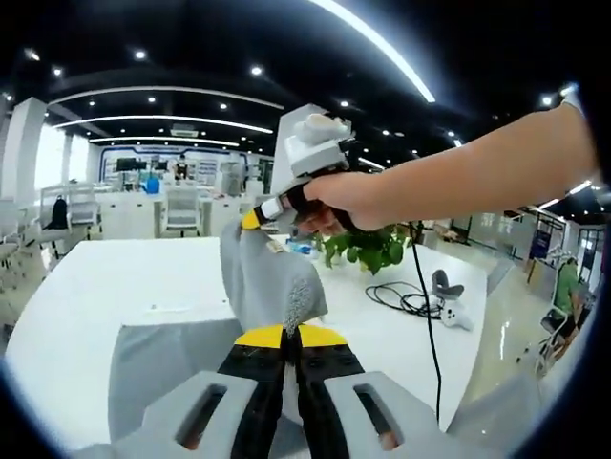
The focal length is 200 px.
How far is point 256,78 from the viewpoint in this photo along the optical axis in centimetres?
264.5

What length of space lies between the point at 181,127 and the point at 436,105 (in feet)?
20.886

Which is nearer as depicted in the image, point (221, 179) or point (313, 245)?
point (313, 245)

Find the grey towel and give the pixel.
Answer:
[262,277]

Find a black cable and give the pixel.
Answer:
(401, 297)

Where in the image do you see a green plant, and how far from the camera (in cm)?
(367, 251), 69.8 cm

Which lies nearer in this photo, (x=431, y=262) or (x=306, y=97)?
(x=431, y=262)

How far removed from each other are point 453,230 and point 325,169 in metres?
6.750

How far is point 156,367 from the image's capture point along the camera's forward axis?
23.3 centimetres

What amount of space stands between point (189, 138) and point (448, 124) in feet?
21.747

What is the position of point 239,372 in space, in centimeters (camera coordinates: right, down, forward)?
(-2.3, 5.3, 6.2)

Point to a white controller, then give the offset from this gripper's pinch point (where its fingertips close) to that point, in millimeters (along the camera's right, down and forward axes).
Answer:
(448, 311), offset (483, 202, 365)

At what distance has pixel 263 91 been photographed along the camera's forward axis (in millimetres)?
3025

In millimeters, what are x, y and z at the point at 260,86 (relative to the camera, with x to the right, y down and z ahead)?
(-706, -2604, 2871)

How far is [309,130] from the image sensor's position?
21.3cm

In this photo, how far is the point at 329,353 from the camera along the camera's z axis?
0.077 metres

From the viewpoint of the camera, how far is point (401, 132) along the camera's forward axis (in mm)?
3694

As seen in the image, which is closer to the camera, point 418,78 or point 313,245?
point 313,245

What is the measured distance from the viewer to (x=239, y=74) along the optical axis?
8.114 ft

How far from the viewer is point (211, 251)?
0.833 metres

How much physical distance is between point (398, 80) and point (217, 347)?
355.0cm
